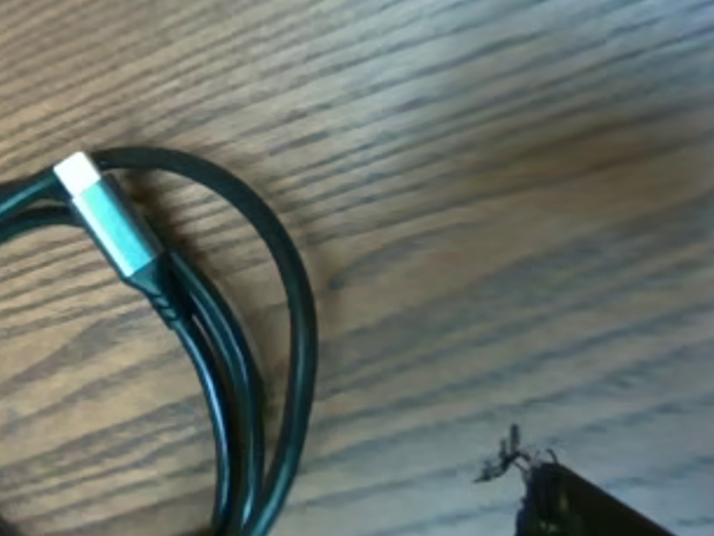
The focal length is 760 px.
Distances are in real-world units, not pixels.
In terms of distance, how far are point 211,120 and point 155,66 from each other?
18mm

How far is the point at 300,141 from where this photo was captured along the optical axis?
15.9 centimetres

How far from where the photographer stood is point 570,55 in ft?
0.469

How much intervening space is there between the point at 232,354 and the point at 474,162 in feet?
0.212

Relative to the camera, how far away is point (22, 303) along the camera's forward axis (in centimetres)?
18.6

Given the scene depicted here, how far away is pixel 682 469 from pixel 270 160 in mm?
98

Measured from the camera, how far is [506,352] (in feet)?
0.517

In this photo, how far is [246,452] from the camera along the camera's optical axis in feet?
0.556

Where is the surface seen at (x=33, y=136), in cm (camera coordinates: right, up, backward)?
(-7.9, 3.2, -17.6)

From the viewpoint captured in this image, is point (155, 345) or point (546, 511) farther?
point (155, 345)

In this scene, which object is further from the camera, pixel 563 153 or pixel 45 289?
pixel 45 289

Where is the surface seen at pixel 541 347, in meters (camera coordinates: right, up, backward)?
(0.035, -0.015, -0.156)

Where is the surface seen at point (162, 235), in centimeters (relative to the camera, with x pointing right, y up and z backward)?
(-4.5, 0.8, -17.1)

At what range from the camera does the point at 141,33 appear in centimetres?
16.3

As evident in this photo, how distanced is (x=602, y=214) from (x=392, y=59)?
4.9 cm

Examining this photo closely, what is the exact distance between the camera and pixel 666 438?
153 mm

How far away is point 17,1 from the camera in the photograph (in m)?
0.169

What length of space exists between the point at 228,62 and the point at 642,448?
0.111 metres

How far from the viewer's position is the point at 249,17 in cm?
15.6

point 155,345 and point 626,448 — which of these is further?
point 155,345

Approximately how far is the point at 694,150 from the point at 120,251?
0.109 meters

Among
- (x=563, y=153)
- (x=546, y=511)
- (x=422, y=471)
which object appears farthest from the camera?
(x=422, y=471)

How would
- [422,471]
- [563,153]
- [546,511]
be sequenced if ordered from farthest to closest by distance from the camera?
[422,471], [563,153], [546,511]
